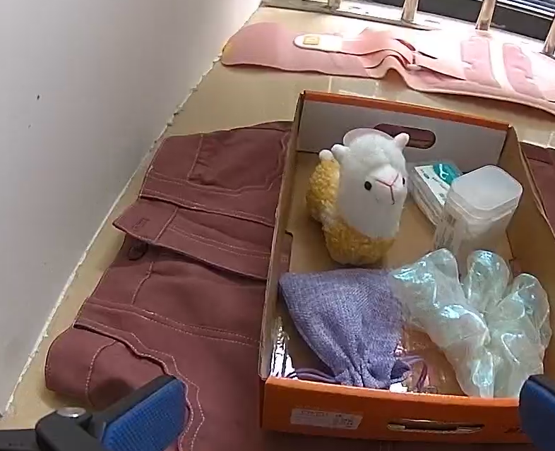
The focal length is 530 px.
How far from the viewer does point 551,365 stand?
35.3 centimetres

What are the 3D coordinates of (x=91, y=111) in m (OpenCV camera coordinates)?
(-0.155, -0.094, 0.413)

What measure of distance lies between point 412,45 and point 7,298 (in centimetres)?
64.2

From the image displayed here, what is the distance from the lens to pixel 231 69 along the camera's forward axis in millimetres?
697

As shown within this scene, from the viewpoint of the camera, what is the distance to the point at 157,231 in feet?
1.430

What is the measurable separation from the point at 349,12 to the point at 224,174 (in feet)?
1.619

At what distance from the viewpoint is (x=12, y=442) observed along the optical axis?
0.087m

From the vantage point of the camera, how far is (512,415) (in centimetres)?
28.2

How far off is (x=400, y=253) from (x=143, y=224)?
8.73 inches

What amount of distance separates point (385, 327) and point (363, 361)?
0.038 metres

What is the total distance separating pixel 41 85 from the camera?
0.332 m

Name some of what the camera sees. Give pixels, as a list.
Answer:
- teal-printed packet [436, 185]

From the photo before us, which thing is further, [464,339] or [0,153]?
[464,339]

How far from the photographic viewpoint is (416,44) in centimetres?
76.2

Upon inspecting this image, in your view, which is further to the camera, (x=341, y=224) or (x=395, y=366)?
(x=341, y=224)

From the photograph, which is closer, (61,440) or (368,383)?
(61,440)

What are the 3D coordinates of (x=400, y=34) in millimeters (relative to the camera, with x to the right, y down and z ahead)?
(179, -292, 754)

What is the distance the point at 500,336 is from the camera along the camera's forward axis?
1.082 ft
